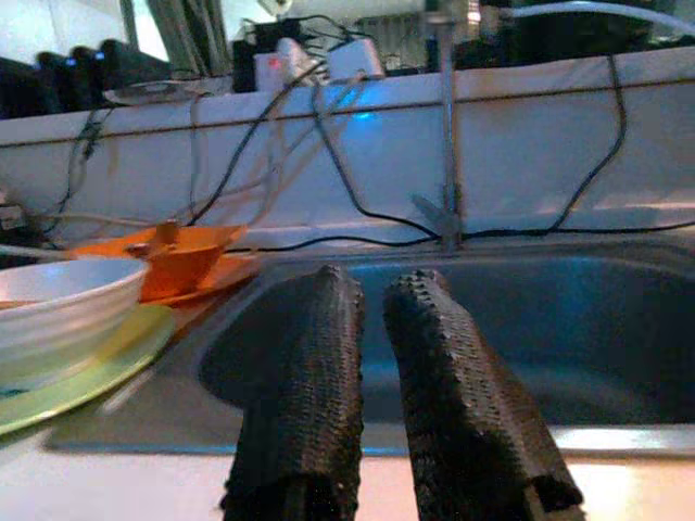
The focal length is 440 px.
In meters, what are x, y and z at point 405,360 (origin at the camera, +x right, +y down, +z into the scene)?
(0.011, 0.020, 0.081)

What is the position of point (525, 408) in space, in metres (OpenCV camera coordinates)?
(0.026, 0.022, 0.063)

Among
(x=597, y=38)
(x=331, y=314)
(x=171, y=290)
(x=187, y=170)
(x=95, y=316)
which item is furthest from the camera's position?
(x=187, y=170)

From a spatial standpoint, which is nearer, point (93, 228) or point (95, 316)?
point (95, 316)

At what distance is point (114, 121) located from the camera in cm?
65.1

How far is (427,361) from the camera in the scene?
0.071 metres

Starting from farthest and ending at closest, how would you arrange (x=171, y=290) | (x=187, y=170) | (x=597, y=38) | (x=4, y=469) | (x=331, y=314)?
(x=187, y=170) > (x=597, y=38) > (x=171, y=290) > (x=4, y=469) > (x=331, y=314)

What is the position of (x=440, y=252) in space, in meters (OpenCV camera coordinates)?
(0.124, -0.005, 0.581)

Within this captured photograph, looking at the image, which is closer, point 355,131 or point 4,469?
point 4,469

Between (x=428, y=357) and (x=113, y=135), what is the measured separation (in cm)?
72.5

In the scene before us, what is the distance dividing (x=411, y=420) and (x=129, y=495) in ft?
0.615

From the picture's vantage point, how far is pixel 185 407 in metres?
0.271

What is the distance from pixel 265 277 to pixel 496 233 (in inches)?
13.01

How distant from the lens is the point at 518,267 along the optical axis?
1.746ft

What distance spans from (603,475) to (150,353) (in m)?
0.297

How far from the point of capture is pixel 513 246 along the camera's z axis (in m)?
0.574

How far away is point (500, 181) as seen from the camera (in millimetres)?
607

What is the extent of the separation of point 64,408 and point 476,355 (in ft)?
0.909

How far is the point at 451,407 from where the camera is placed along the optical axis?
6.2 cm

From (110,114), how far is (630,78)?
72.1cm

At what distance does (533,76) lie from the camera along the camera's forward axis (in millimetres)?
553

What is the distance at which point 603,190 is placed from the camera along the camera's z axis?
0.593m

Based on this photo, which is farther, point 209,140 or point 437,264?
point 209,140
